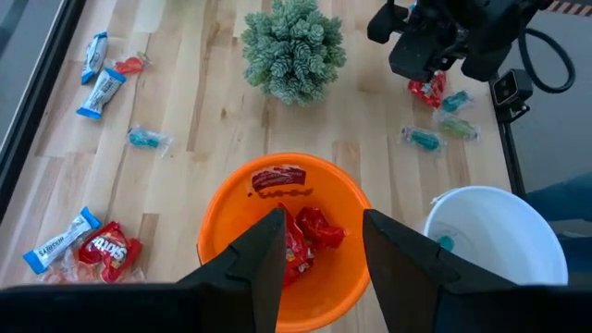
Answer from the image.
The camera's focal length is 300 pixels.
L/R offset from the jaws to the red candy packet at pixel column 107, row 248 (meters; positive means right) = -0.247
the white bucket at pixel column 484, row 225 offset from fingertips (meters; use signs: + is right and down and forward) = [0.224, 0.140, 0.235]
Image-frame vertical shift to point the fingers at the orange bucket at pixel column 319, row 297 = down
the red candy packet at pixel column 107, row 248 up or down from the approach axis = down
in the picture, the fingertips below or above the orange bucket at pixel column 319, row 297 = above
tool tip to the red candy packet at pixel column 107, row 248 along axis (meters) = 0.214
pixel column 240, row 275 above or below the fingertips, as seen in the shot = below
